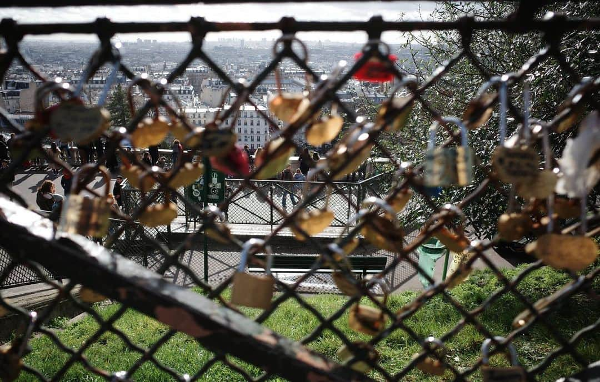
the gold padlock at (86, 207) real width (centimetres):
3.8
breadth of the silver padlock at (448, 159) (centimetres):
3.9
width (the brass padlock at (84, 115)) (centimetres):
3.8
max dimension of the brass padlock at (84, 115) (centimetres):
7.9
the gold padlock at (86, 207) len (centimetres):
5.8
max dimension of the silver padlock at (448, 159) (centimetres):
5.8
